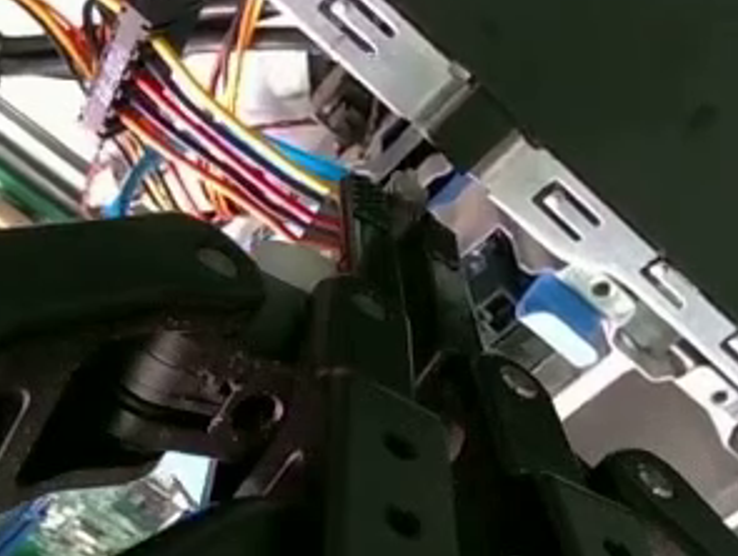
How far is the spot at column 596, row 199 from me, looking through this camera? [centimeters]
Around 16.4 cm.
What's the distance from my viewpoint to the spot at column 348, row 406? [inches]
It's roughly 3.7 in from the lens.
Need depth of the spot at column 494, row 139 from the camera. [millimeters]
It's 159 mm away.
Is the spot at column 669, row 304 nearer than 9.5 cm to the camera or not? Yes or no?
no
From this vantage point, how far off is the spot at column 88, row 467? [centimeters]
10.3 cm or so.
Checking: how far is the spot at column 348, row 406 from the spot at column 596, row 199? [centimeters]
8.3 cm
